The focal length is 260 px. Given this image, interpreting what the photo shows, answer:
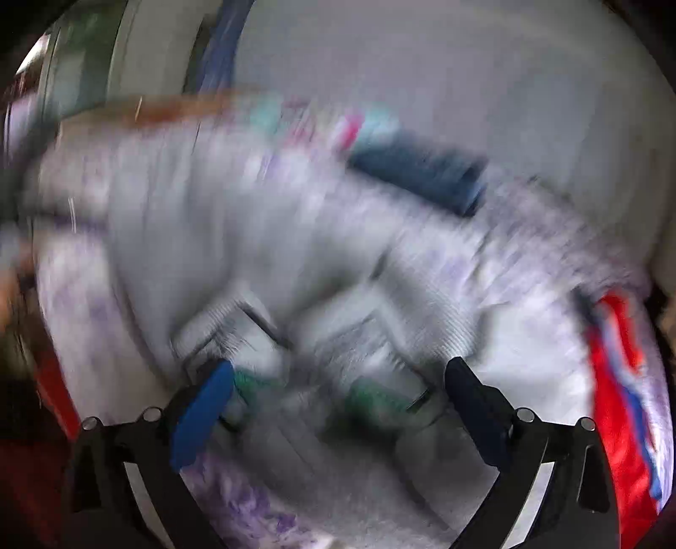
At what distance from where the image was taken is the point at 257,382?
11.4cm

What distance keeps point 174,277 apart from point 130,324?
0.054 m

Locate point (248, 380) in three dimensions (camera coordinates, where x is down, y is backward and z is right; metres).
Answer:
(0.044, -0.113, -0.043)

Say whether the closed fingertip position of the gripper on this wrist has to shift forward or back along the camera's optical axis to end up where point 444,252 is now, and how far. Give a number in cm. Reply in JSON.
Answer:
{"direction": "forward", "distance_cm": 17.3}

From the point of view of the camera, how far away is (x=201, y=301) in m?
0.160

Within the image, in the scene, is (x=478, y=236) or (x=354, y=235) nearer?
(x=354, y=235)

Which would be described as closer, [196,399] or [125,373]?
[196,399]

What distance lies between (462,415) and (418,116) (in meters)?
0.944

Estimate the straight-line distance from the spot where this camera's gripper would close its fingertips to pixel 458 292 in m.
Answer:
0.167

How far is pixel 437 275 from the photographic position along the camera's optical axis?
0.254m

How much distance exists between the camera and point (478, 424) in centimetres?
7.3

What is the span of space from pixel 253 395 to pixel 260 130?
719 millimetres

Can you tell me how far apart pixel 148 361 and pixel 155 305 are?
4.5 cm

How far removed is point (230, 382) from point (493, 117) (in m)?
0.909

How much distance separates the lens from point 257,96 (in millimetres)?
935

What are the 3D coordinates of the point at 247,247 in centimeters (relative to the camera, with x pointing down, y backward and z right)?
(-3.6, -21.8, -8.1)

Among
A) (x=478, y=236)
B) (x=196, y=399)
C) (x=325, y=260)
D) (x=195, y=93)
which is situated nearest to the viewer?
(x=196, y=399)

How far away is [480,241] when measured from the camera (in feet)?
1.251

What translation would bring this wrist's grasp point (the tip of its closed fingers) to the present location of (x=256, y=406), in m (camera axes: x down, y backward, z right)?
(0.019, 0.021, -0.040)

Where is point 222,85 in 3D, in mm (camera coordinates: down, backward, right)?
(-1164, -1042, -676)

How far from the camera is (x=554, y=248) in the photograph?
1.533 feet

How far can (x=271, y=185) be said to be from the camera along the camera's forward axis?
33.9 cm

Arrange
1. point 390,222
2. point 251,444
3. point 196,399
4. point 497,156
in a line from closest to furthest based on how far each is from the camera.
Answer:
point 196,399, point 251,444, point 390,222, point 497,156

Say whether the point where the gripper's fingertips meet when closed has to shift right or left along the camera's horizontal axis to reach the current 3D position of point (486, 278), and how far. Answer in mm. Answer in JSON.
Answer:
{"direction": "right", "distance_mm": 179}

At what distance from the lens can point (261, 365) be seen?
0.118 m

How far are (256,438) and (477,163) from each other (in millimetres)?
525

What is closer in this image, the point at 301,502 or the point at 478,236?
the point at 301,502
